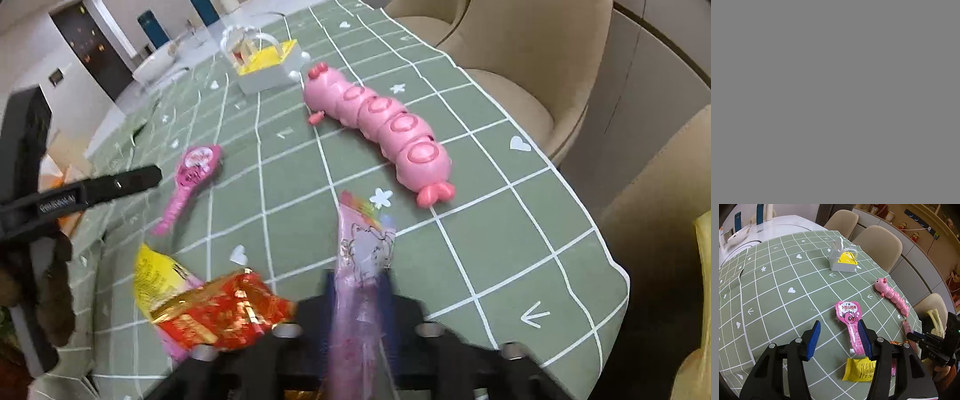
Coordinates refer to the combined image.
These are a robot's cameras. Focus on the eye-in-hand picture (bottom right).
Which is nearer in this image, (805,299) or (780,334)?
(780,334)

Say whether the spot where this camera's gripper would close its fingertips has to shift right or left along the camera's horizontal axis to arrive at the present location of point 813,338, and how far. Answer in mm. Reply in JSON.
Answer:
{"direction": "left", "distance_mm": 25}

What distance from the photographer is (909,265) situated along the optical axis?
637 mm

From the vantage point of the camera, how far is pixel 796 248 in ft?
0.750

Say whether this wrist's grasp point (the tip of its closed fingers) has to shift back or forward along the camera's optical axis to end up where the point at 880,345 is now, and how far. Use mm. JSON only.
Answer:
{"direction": "back", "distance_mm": 62}

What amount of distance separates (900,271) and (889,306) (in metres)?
0.769

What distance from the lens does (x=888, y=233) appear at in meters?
0.544

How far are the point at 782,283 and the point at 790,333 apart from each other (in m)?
0.101

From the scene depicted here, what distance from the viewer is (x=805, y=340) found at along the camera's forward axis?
0.079m

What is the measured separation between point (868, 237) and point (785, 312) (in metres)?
0.843

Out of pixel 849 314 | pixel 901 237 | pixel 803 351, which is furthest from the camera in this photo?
pixel 901 237

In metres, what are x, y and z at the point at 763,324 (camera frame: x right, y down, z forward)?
(-0.128, 0.040, 0.115)

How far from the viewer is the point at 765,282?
0.490 feet

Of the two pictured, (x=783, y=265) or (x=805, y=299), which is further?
(x=783, y=265)

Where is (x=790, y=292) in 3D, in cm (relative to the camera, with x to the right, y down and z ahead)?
(-9.1, -1.6, 16.0)

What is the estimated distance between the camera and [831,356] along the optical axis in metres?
0.128

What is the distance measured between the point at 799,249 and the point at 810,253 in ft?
0.137

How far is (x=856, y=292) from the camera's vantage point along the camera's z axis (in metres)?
0.207

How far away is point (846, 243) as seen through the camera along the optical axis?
33.3cm

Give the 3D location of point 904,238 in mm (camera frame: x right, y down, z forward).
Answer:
(607, -573, 535)

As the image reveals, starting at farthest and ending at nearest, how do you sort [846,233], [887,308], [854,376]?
[846,233], [887,308], [854,376]

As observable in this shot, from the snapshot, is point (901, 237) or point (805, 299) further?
point (901, 237)

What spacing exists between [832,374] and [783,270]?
0.230 m

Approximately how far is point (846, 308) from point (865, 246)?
0.770 meters

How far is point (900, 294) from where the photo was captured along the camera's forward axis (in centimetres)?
27.1

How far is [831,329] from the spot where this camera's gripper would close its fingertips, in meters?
0.028

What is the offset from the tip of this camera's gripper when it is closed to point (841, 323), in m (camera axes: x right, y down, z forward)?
(0.006, 0.007, 0.031)
